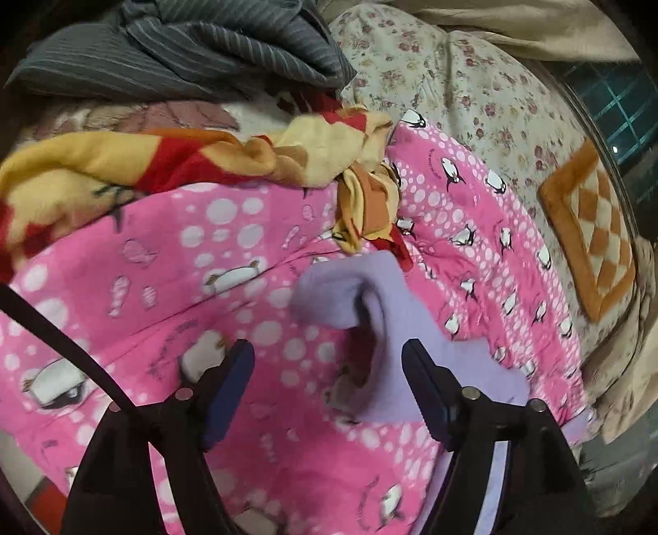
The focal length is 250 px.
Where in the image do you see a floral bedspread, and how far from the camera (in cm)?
(472, 90), 33.6 cm

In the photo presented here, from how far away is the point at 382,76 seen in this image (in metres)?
0.37

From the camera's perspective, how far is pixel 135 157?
0.09m

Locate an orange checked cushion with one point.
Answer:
(592,234)

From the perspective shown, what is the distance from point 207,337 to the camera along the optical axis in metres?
0.14

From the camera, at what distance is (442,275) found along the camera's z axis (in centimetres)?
37.7

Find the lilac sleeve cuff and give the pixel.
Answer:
(349, 292)

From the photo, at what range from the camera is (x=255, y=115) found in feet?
0.61

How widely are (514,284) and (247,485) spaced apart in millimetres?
481

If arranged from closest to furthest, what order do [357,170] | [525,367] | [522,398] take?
[357,170] → [522,398] → [525,367]

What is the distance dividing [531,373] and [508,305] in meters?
0.20

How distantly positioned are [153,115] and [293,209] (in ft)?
0.46

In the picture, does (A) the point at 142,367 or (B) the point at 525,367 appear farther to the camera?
(B) the point at 525,367

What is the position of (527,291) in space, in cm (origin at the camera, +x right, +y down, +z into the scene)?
(38.2, 2.9, 37.8)

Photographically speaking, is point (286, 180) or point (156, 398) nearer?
point (156, 398)

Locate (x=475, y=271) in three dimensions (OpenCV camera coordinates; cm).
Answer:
(24.5, -0.7, 37.4)

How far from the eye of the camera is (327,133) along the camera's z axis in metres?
0.20

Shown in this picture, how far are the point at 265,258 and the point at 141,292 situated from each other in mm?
99

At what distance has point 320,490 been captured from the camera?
0.399 feet

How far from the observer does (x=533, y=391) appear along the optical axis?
390 mm
